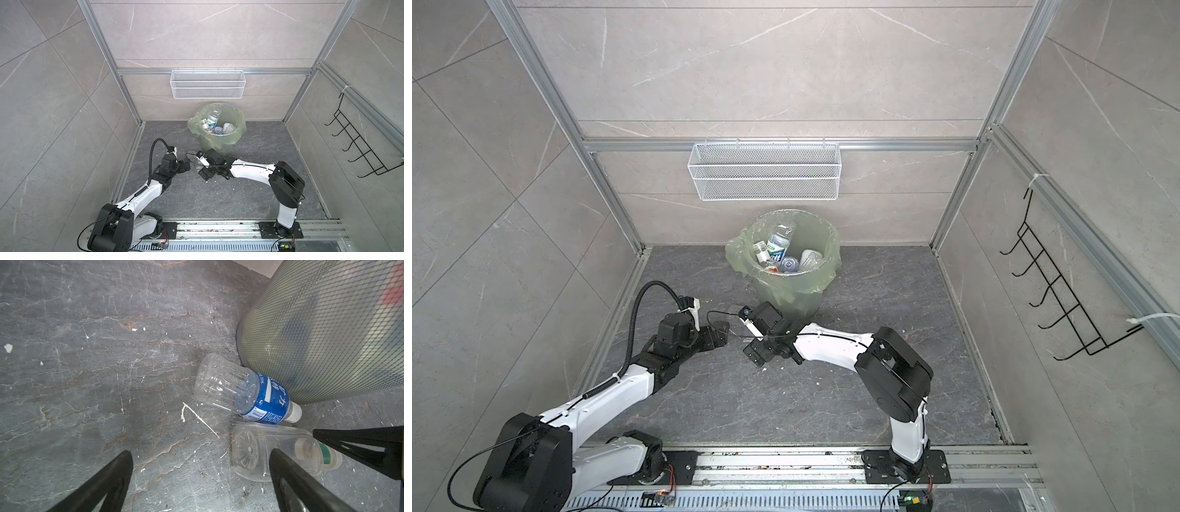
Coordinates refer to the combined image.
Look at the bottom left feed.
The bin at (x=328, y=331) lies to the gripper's right.
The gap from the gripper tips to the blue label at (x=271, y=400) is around 0.122 metres.
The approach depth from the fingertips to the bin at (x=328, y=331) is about 0.097 metres.
